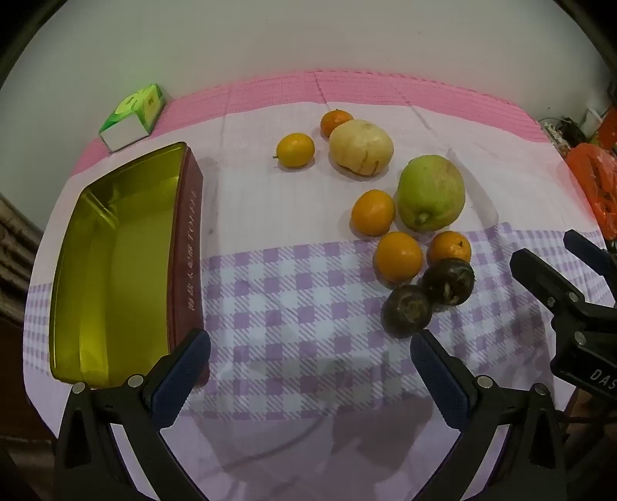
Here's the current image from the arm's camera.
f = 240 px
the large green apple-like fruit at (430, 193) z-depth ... 156 millimetres
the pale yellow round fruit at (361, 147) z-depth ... 197 millimetres
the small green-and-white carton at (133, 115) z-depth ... 249 millimetres
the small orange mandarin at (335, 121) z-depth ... 229 millimetres
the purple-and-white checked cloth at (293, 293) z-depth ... 179 millimetres
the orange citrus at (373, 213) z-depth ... 177 millimetres
